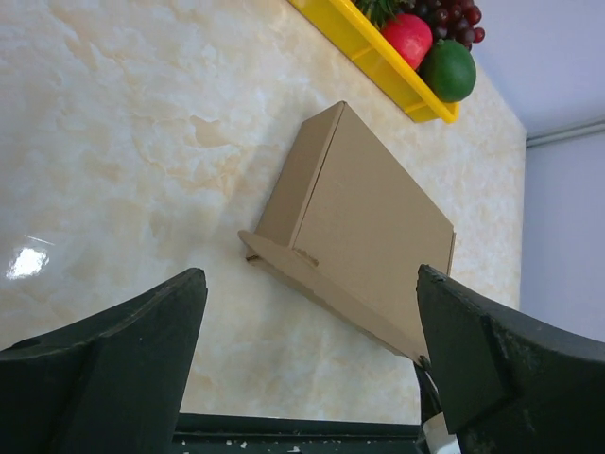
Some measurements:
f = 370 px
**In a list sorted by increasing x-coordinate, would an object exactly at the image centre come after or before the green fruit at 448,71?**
before

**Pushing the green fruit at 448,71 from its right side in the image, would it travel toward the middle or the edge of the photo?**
the middle

